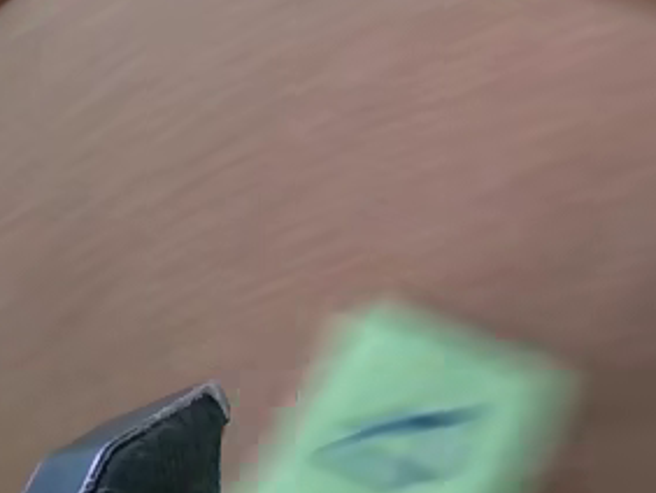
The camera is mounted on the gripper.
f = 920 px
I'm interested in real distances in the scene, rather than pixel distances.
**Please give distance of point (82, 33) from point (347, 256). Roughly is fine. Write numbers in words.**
thirteen centimetres

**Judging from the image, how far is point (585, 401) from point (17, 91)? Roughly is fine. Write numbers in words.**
twenty centimetres

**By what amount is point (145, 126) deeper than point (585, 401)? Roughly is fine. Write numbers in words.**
eight centimetres

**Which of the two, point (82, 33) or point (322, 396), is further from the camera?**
point (82, 33)

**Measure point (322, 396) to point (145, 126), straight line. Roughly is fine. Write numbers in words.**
eleven centimetres

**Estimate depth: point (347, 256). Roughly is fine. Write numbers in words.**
twenty-two centimetres

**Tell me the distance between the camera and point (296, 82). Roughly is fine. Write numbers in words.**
twenty-six centimetres

